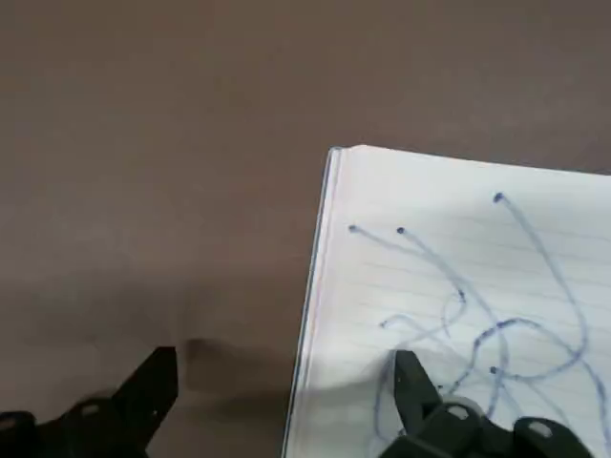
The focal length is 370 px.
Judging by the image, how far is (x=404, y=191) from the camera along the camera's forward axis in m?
0.146

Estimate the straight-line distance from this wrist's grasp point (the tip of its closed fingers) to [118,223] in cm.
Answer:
9.1

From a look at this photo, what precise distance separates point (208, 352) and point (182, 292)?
0.028 metres

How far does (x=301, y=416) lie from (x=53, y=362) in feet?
0.360

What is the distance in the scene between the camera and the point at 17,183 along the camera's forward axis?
0.529 ft

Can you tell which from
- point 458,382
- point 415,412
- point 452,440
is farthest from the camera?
point 458,382

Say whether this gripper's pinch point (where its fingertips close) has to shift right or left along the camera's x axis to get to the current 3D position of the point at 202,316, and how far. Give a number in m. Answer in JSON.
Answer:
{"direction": "left", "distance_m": 0.036}

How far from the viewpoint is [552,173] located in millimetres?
141

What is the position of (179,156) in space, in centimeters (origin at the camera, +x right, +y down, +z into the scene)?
(-5.4, -3.3, 15.7)

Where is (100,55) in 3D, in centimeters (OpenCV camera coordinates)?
(-9.0, -7.8, 16.0)

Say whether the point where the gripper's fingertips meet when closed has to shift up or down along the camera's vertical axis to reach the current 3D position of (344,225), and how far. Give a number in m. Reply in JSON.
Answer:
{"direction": "up", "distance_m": 0.054}

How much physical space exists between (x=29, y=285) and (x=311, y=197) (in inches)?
5.10

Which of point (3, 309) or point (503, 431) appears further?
point (3, 309)

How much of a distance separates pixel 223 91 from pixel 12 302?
13.1 cm

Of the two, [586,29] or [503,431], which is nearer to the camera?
[503,431]

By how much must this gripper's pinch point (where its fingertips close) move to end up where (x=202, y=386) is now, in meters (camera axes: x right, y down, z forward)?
(-0.036, 0.014, 0.000)

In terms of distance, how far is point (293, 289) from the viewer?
153 millimetres

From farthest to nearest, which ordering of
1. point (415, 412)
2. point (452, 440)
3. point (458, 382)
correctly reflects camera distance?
point (458, 382) → point (415, 412) → point (452, 440)

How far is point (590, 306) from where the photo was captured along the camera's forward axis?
0.139 metres

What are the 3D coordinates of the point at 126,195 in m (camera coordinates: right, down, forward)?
(-0.078, -0.017, 0.159)

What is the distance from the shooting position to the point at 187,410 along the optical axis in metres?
0.156

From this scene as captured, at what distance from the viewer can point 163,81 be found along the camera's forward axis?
15.8 centimetres

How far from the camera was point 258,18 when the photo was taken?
155mm

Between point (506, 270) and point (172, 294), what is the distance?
0.444 feet

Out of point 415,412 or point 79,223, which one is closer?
point 415,412

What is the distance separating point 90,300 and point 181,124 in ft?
0.280

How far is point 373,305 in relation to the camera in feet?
0.483
